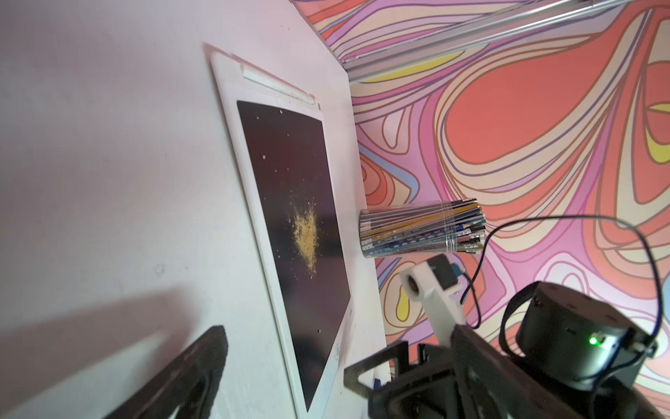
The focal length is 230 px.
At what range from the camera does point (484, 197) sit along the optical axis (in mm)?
486

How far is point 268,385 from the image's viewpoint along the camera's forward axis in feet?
0.447

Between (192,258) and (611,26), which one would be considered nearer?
(192,258)

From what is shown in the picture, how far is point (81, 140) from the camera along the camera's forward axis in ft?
0.224

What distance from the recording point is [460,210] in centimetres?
36.1

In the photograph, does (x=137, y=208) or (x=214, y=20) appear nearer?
(x=137, y=208)

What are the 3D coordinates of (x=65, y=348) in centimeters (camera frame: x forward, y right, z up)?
(6.1, -7.1, -3.5)

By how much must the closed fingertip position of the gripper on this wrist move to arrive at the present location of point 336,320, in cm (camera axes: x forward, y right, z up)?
(15.4, 0.1, -6.3)

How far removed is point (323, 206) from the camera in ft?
0.812

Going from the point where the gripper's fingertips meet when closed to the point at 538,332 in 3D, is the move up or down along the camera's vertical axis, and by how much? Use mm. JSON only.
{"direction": "down", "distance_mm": 53}

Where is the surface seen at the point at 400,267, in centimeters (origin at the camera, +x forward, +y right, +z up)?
(56.8, 15.7, -13.9)

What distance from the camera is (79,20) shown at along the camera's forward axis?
0.071 m

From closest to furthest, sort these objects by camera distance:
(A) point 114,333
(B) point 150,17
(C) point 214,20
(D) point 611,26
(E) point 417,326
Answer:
(A) point 114,333 → (B) point 150,17 → (C) point 214,20 → (D) point 611,26 → (E) point 417,326

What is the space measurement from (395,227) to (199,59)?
334 millimetres

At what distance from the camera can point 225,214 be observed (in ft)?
0.388

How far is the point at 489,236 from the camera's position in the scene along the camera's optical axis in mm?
479

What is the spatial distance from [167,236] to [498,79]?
57.2 cm

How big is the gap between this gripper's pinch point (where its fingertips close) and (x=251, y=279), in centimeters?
6.1

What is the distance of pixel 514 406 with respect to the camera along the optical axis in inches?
2.40

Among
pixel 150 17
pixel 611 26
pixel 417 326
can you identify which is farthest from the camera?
pixel 417 326

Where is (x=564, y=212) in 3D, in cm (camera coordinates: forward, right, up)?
(45.1, 44.3, -1.1)

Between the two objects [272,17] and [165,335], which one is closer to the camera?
[165,335]

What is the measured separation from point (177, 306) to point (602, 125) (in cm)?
65.0

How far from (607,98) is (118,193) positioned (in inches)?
26.07

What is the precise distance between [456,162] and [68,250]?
54.6 cm

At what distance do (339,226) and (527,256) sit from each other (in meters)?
0.441

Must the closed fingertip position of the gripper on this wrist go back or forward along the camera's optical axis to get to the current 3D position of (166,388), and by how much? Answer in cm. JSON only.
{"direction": "back", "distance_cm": 2.9}
